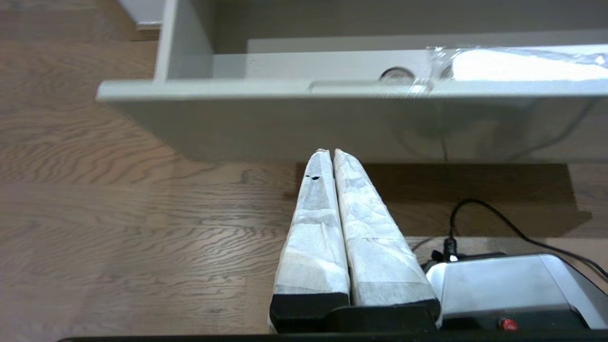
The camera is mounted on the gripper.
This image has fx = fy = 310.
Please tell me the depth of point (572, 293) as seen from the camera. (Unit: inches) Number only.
22.7
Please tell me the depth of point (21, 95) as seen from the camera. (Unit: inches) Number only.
40.3
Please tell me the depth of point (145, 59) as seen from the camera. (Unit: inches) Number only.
41.1
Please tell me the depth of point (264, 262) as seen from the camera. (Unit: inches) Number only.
33.7
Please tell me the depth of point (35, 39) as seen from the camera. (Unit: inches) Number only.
42.6
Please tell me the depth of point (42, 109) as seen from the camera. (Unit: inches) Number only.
39.5
